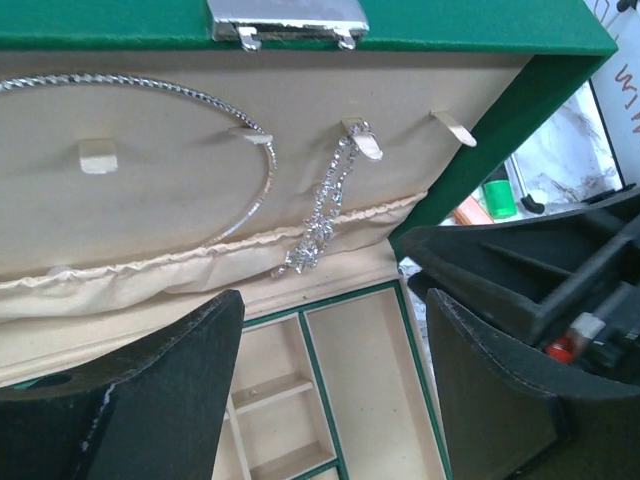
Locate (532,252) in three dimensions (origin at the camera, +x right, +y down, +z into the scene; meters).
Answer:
(0.091, 0.005, 0.178)

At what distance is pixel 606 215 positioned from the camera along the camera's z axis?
0.17 meters

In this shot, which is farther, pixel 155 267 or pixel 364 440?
pixel 364 440

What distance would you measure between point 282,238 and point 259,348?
0.08m

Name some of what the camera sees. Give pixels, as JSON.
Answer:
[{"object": "chain", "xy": [322, 212]}]

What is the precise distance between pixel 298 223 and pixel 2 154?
0.382 ft

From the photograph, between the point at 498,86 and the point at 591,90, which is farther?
the point at 591,90

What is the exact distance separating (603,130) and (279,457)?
0.46 meters

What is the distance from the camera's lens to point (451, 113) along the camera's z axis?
0.17 m

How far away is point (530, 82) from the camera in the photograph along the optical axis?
0.16 metres

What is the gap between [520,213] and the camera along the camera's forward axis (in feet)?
1.29

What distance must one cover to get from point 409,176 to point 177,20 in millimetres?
139

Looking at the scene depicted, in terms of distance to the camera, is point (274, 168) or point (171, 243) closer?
point (274, 168)

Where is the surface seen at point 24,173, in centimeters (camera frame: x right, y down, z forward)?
(-7.9, -1.8, 12.2)

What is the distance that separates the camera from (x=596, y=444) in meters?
0.05

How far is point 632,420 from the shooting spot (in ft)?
0.14

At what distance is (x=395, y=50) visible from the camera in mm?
103

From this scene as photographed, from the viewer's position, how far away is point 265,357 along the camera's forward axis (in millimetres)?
246
